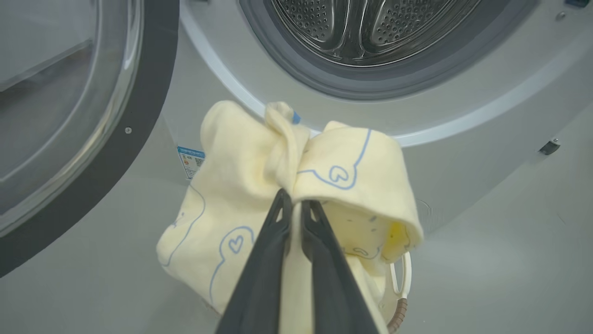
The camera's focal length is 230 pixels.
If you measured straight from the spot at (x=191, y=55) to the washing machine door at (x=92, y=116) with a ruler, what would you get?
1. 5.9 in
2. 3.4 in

1

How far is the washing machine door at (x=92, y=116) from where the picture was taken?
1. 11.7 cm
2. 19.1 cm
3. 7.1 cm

2

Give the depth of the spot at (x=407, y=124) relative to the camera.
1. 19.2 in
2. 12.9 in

2

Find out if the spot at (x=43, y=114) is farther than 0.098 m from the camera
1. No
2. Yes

2

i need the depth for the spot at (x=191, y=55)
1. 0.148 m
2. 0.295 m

2

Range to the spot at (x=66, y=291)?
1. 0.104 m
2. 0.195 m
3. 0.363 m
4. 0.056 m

3

